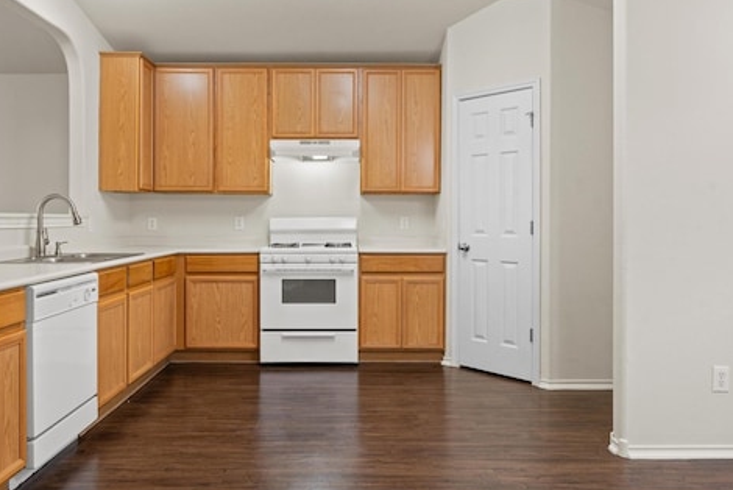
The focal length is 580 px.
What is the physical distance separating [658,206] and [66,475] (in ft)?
9.68

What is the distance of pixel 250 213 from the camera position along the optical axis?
17.1ft

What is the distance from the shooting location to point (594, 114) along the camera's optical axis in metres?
3.89

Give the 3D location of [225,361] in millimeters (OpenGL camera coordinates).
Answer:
(-1119, -917, -4703)

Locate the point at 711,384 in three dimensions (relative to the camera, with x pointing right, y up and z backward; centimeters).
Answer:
(164, -66, -276)

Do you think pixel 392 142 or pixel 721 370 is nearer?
pixel 721 370

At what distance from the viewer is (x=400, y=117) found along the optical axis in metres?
4.82

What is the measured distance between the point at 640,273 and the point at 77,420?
2.77m

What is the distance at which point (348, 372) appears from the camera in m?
4.39

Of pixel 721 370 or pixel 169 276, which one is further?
pixel 169 276

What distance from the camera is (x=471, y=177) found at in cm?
440

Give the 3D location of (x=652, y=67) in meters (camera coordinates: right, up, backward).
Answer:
(1.35, 0.84, -2.69)

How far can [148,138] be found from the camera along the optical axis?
479 centimetres

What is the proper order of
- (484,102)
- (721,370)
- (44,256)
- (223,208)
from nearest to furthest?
(721,370) → (44,256) → (484,102) → (223,208)

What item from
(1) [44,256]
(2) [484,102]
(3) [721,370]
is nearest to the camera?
(3) [721,370]

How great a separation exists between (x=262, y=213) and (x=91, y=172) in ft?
4.66

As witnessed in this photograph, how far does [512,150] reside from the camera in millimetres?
4117

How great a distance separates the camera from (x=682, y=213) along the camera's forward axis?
2.72m

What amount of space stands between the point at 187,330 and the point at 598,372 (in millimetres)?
3038

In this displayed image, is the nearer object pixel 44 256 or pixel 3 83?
pixel 44 256

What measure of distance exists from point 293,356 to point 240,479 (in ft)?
6.57

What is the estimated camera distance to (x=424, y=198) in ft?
17.0

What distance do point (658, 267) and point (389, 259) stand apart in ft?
7.34
